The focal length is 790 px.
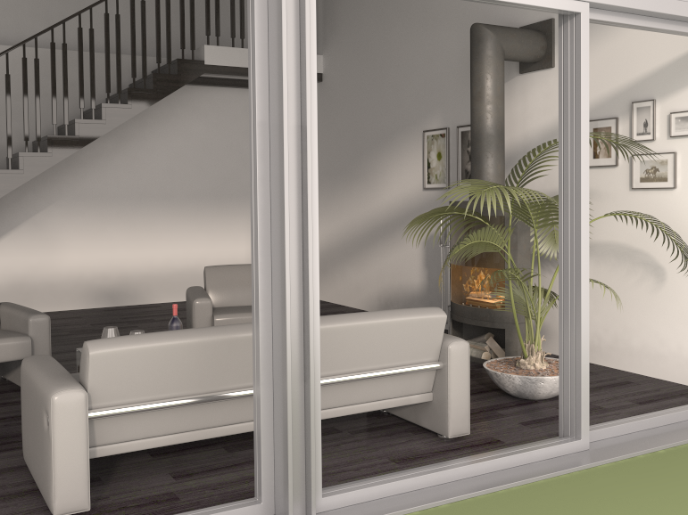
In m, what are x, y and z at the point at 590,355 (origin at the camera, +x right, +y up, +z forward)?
(1.87, -0.75, 6.05)

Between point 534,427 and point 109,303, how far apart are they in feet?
20.7

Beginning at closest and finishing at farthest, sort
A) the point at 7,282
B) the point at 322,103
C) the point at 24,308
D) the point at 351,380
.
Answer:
the point at 351,380, the point at 24,308, the point at 7,282, the point at 322,103

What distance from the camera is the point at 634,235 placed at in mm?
5623

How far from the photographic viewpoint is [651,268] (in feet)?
18.1

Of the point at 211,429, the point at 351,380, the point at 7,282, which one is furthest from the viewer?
the point at 7,282

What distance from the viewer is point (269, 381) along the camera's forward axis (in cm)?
315

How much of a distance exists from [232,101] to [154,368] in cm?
712

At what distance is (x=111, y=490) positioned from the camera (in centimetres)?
354

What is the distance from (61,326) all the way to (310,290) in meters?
5.69

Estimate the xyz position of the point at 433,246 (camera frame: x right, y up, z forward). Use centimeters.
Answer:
(87, 11, 773)

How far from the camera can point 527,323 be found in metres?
5.10

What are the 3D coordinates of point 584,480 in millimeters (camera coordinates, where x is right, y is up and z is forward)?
(1081, -1002, 3597)

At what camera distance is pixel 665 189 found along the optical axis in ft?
17.6

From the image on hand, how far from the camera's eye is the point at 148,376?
336 centimetres

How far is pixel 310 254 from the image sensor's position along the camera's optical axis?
10.1 feet

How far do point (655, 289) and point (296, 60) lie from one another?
11.6ft

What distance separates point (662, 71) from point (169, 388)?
3.93m

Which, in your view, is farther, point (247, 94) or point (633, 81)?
point (247, 94)

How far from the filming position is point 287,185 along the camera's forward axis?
2996mm

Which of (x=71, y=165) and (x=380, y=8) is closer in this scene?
(x=380, y=8)

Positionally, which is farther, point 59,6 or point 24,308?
point 59,6

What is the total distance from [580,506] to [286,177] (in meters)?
1.81
